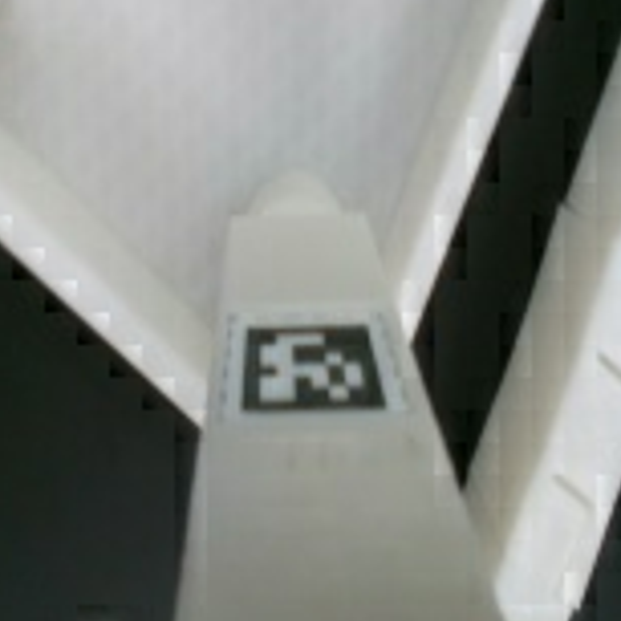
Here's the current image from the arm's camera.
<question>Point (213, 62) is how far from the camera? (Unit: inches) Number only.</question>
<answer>6.7</answer>
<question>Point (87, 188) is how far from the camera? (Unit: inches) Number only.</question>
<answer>6.8</answer>
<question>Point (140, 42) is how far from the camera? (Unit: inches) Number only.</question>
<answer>6.6</answer>
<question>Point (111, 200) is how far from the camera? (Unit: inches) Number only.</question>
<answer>6.9</answer>
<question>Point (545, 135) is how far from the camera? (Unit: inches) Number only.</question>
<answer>7.1</answer>
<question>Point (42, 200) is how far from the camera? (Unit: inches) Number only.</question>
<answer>6.3</answer>
